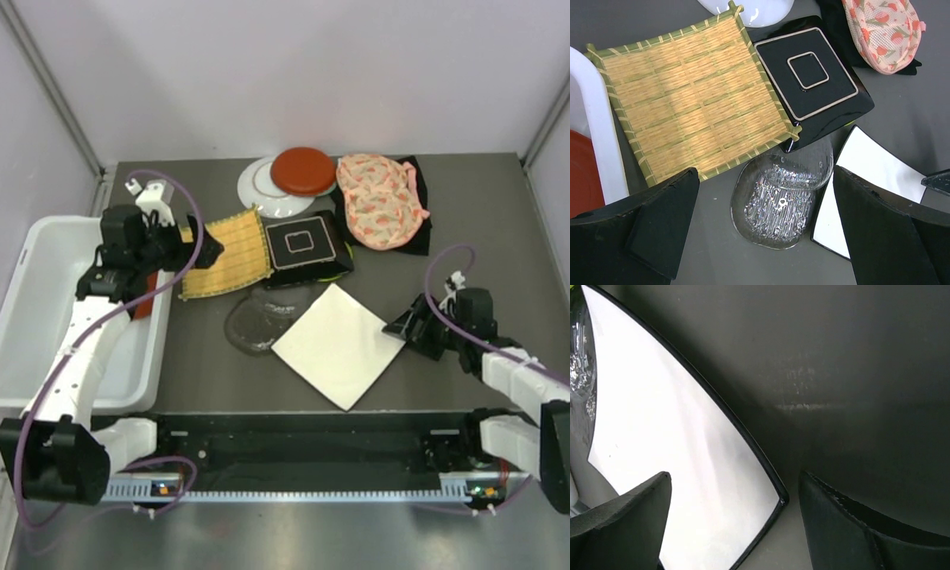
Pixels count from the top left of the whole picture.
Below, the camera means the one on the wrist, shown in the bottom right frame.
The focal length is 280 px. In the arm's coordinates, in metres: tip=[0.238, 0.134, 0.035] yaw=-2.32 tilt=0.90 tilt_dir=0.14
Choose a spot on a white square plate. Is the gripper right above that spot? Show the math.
White square plate: at (670, 444)
Where the gripper would land: (750, 470)
Offset right in the picture ≈ -0.082 m
Offset up in the picture ≈ -0.008 m, after correcting for the viewing angle (in raw pixels, the point is above the landing spot)
Picture right, in the arm's axes = (cos(yaw), sin(yaw)) = (cos(-2.32), sin(-2.32)) = (-0.681, -0.732)
Picture up, in the arm's axes = (-sin(yaw), cos(yaw)) = (0.732, -0.681)
Move = offset right · picture right + offset up · picture up = -0.082 · (-0.681, -0.732) + (-0.008) · (0.732, -0.681) = (0.050, 0.065) m
New position = tip + move = (0.238, 0.134) + (0.050, 0.065) = (0.288, 0.199) m
Length of the move = √(0.050² + 0.065²) = 0.082 m
Lined up (within 0.02 m)? 0.082 ≥ 0.02, so no
